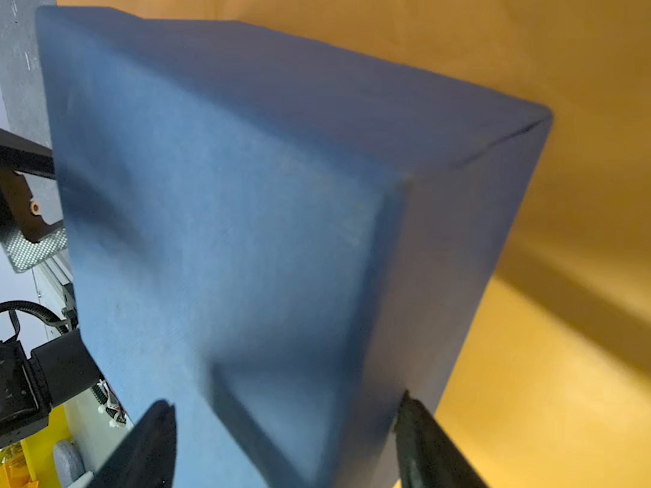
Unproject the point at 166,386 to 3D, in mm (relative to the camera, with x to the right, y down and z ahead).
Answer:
(-47, 38, 118)

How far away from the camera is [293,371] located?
78 millimetres

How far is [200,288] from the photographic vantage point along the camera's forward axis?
0.091m

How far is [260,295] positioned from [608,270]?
0.275 ft

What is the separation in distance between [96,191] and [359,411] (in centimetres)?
9.4

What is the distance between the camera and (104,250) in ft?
0.402

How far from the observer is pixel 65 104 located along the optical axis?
0.111 metres

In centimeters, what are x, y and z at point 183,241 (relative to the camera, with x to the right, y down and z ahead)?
(-3.3, -0.1, 9.0)

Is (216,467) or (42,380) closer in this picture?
(216,467)

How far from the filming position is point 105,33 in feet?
0.310

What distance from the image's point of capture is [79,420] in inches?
26.86

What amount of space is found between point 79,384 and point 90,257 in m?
0.347

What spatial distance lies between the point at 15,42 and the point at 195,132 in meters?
0.465

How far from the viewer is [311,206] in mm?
63

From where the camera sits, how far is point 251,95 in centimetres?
7.2

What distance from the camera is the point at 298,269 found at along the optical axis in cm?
6.9

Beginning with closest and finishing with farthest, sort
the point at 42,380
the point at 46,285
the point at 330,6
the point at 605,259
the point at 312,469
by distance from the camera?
the point at 312,469
the point at 605,259
the point at 330,6
the point at 42,380
the point at 46,285

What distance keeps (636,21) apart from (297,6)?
0.096 m

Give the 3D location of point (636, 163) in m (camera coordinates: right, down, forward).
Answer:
(0.067, -0.017, 0.094)

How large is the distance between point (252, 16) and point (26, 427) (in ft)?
1.326

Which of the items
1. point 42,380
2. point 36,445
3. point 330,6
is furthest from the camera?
point 36,445

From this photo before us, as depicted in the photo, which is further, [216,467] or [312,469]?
[216,467]

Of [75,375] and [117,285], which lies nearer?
[117,285]
